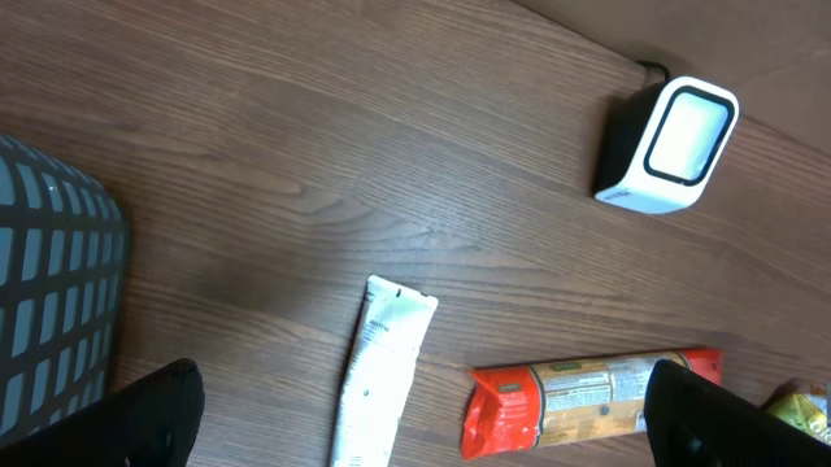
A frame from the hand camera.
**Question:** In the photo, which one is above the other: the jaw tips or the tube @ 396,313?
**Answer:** the tube @ 396,313

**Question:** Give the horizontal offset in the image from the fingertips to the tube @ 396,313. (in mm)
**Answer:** left: 20 millimetres

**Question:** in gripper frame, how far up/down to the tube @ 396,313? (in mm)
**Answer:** down: 165 millimetres

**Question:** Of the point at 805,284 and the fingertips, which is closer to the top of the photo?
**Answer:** the point at 805,284

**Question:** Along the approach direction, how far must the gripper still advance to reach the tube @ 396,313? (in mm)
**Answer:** 249 millimetres

